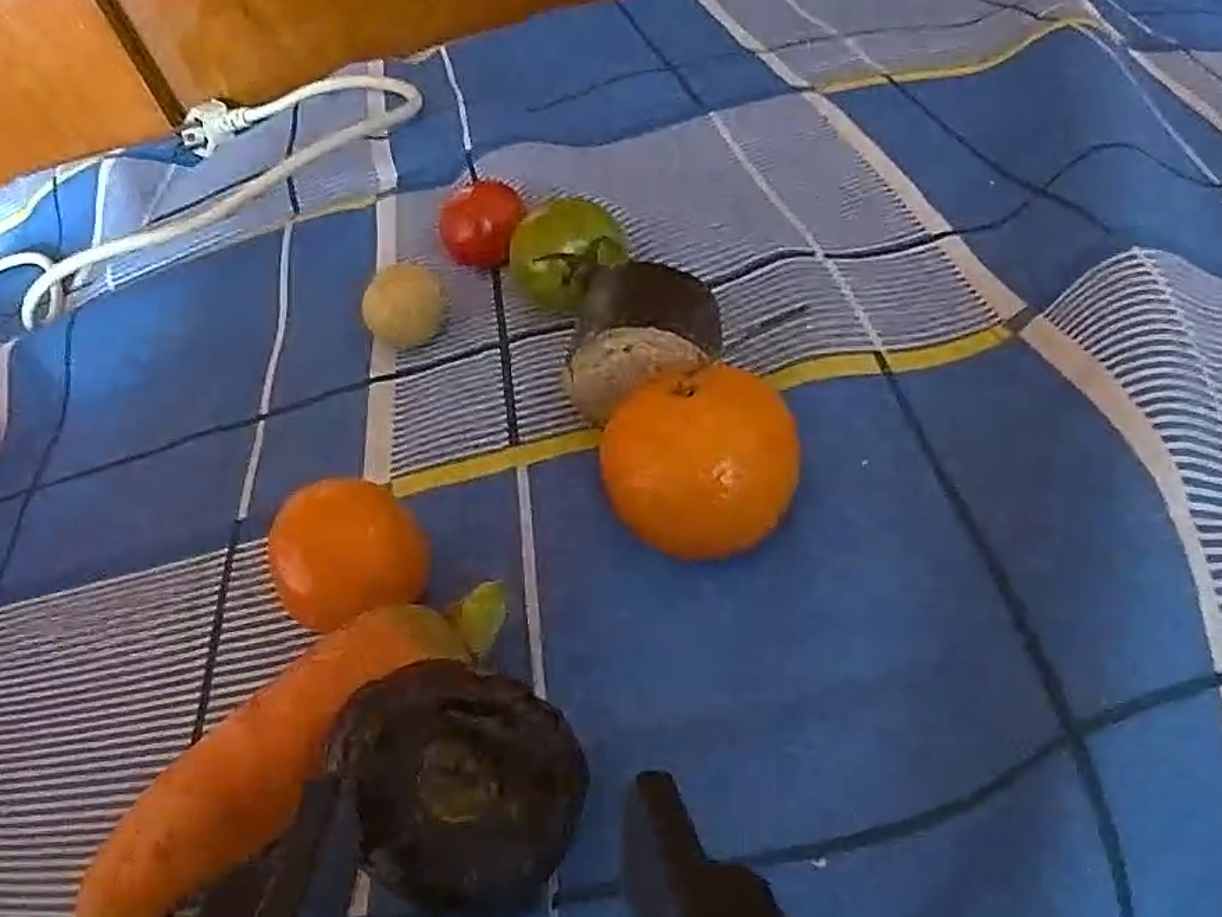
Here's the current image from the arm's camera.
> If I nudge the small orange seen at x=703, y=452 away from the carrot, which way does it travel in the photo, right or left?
right
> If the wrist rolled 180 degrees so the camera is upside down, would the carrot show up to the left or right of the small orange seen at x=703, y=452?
right
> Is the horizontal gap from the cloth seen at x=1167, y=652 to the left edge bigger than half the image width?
yes
